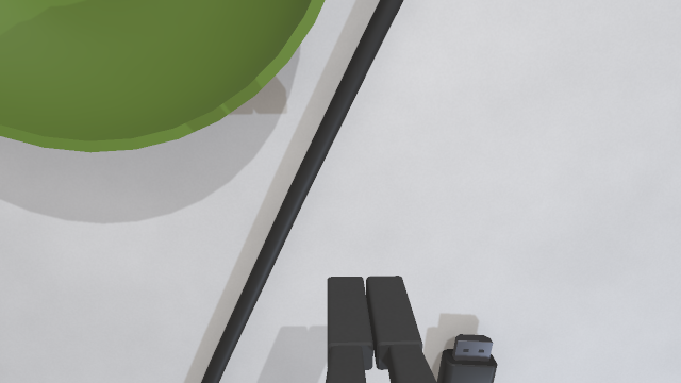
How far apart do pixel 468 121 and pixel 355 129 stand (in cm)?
3.9

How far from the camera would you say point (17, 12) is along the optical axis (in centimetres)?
12.5

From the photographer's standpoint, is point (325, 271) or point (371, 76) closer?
point (371, 76)

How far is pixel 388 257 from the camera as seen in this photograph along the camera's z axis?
0.530 ft

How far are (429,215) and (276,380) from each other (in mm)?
93

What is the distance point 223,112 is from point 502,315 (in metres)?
0.13

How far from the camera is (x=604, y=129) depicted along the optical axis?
0.15m

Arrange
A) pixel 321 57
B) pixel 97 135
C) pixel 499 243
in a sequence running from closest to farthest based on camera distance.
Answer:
1. pixel 97 135
2. pixel 321 57
3. pixel 499 243

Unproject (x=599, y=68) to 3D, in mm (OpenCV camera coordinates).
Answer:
(87, -41, 144)

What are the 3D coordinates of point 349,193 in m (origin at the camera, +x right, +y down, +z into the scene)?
(0.003, 0.001, 0.153)

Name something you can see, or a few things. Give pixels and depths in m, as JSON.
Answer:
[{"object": "plug", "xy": [468, 361], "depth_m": 0.168}]

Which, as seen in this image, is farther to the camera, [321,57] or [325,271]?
[325,271]

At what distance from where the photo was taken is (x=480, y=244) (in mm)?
161

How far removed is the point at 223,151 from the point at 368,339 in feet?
0.28

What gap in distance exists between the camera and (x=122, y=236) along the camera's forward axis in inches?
6.08

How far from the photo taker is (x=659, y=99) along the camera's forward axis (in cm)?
14.8

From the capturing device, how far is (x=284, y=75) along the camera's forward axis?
140 mm

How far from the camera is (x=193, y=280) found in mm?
161
